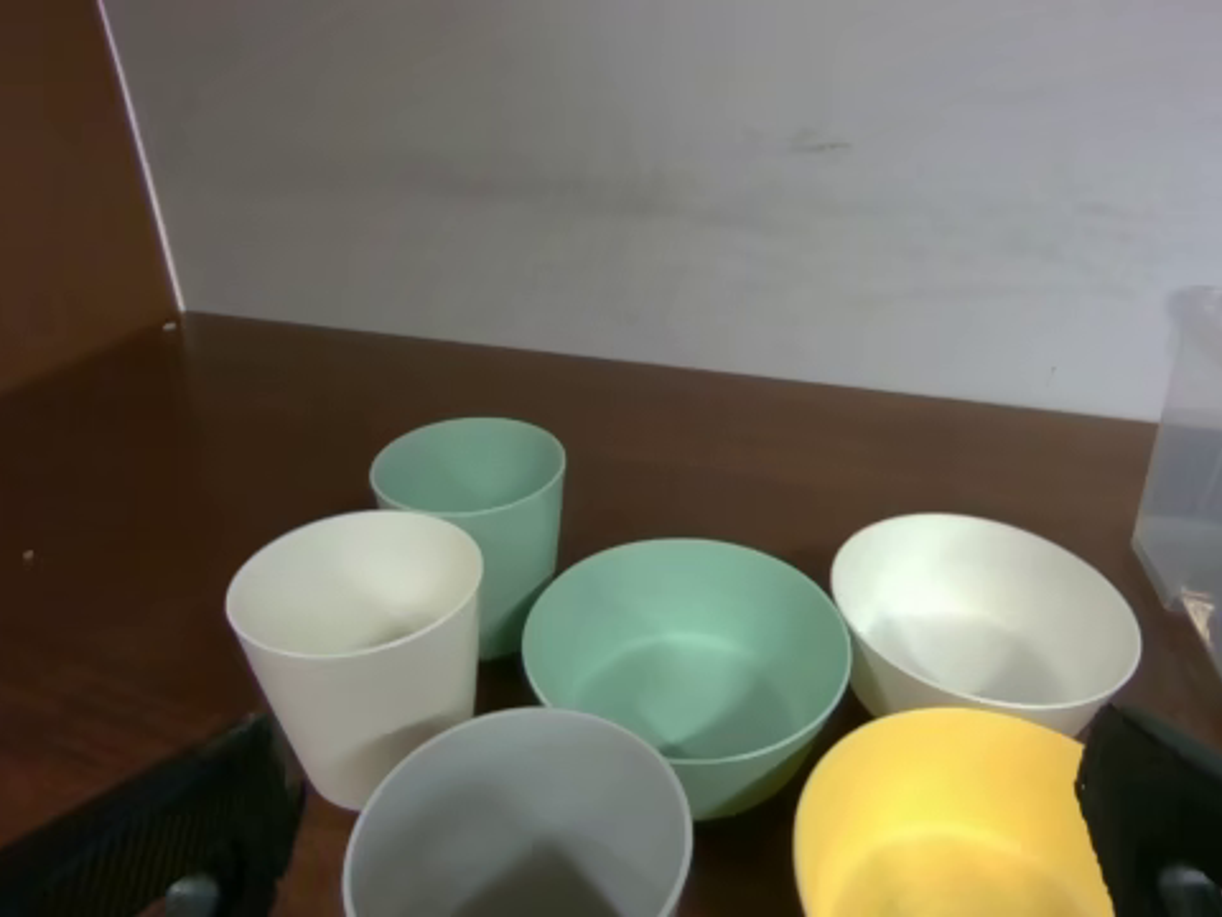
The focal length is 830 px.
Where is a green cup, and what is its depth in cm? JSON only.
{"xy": [686, 638], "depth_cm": 36.8}
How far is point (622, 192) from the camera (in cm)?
59.5
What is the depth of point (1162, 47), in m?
0.492
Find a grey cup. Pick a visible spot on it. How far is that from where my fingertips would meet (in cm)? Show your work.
Where the fingertips would meet: pixel (690, 753), depth ≈ 9.5 cm
Grey cup: pixel (523, 824), depth ≈ 23.1 cm
Forward = object depth − fingertip depth = 23.1 − 9.5 = 13.6 cm
Right of the fingertips ≈ -4.8 cm
Down from the fingertips ≈ 6.8 cm
Total distance = √(forward² + right² + down²) = √(13.6² + (-4.8)² + 6.8²) = 15.9 cm
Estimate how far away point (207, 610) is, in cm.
37.9
